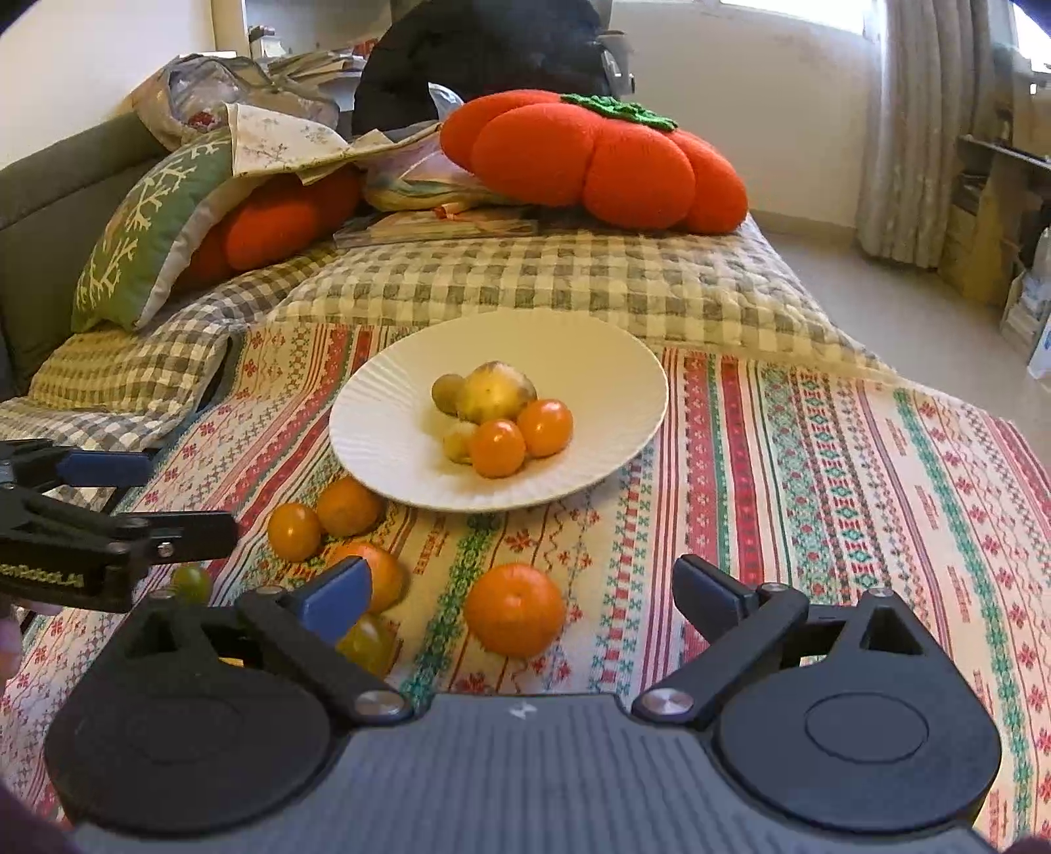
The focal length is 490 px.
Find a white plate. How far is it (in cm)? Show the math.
Pixel: (385, 422)
Edge pixels: (331, 441), (666, 380)
Apparent size = sqrt((666 - 331)^2 + (441 - 380)^2) = 341 px
Physical size: about 21.0 cm
Depth = focal length * physical size / apparent size = 490 * 21.0 / 341 = 30.2 cm
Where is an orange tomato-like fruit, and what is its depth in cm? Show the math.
Pixel: (512, 609)
Edge pixels: (482, 575), (547, 646)
Apparent size = sqrt((547 - 482)^2 + (646 - 575)^2) = 96 px
Physical size: about 4.2 cm
Depth = focal length * physical size / apparent size = 490 * 4.2 / 96 = 21.4 cm
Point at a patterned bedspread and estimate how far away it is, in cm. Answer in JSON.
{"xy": [833, 485], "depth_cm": 27.3}
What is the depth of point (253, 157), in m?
0.47
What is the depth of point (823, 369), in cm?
34.4
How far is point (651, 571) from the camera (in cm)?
24.5
